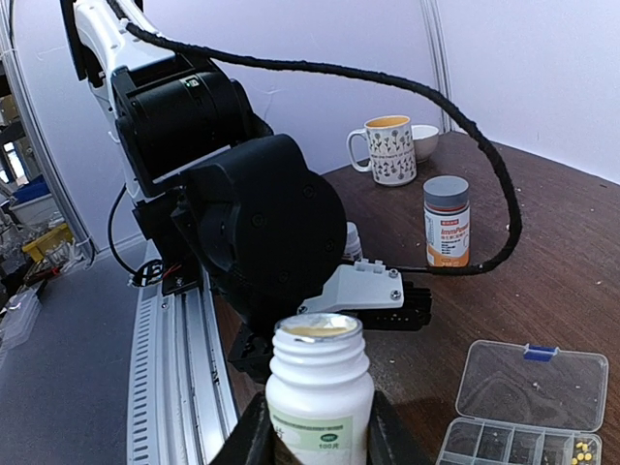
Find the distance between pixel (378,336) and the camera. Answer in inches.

12.8 in

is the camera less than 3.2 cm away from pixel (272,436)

No

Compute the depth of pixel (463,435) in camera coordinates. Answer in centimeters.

19.9 cm

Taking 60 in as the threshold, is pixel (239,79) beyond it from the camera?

No

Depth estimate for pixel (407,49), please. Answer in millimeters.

765 mm

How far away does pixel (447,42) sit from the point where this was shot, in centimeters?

74.7 cm

